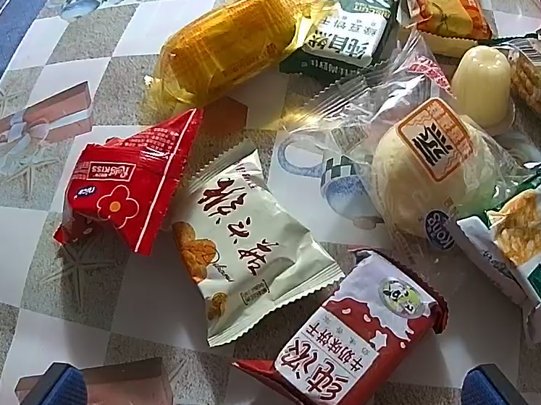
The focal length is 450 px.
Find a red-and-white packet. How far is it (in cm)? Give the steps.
Pixel: (383, 309)
Edge pixels: (293, 398), (404, 269)
Span in pixels = √((404 - 293)² + (398 - 269)²) = 170 px
Real span ≈ 6.9 cm
Distance from the camera = focal length × real span / span in pixels = 450 × 6.9 / 170 = 18.3 cm
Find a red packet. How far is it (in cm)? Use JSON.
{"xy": [122, 182], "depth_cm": 19.2}
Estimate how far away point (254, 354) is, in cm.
19.9
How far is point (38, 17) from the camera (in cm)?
33.2
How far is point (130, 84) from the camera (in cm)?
27.3
